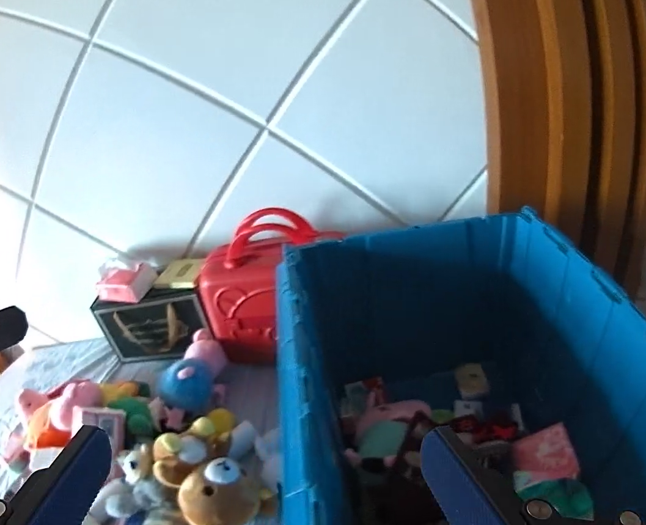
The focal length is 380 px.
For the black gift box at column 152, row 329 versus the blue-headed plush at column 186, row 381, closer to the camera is the blue-headed plush.
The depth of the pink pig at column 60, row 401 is 506 millimetres.
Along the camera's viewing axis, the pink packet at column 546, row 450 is 401 millimetres out.
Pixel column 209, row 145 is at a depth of 724 millimetres.
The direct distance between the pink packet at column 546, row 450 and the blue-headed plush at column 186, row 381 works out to 578 millimetres.
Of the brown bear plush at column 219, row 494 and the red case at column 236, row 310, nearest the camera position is the brown bear plush.
